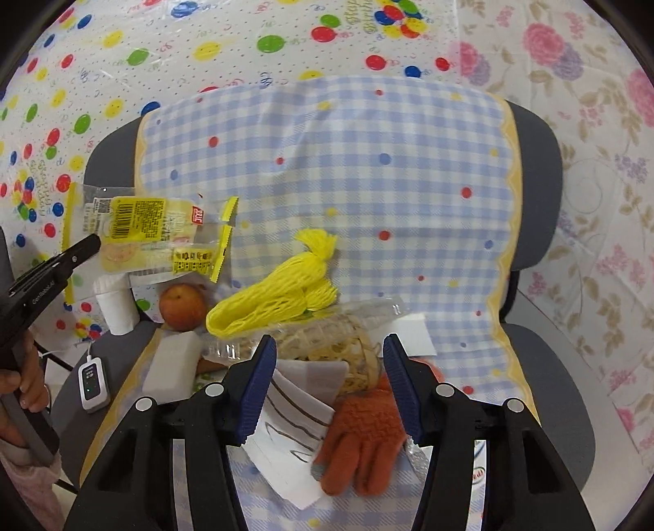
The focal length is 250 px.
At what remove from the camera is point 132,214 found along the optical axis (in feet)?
0.618

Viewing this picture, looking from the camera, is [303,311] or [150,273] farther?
[303,311]

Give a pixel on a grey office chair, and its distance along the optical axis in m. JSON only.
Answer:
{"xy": [531, 172], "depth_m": 0.255}

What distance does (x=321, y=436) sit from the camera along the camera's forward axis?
0.150m

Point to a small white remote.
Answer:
(93, 382)

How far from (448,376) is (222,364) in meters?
0.297

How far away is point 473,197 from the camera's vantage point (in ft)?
0.938

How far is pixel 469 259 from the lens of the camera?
0.327 meters

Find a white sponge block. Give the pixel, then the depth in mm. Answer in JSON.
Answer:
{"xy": [172, 364], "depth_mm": 275}

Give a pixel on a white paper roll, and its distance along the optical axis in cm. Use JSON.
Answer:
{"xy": [115, 302], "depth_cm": 31.9}

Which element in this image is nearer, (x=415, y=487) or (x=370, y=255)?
(x=415, y=487)

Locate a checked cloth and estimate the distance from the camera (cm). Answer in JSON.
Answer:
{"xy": [348, 172], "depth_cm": 28.4}

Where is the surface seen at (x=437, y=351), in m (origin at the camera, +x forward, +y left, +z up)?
(0.323, -0.152, -0.103)

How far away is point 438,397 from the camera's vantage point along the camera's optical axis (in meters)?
0.067

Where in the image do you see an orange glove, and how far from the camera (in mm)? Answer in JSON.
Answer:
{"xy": [364, 433], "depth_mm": 197}

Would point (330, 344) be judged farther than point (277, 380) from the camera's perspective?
Yes

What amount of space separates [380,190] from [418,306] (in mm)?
189

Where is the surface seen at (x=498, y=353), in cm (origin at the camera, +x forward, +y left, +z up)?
(30.0, -24.9, -11.2)

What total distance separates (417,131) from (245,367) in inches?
12.35

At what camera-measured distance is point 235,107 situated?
0.811ft

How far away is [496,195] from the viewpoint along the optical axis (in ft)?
0.915

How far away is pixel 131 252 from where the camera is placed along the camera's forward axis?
203 mm

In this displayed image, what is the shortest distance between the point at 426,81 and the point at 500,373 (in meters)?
0.419
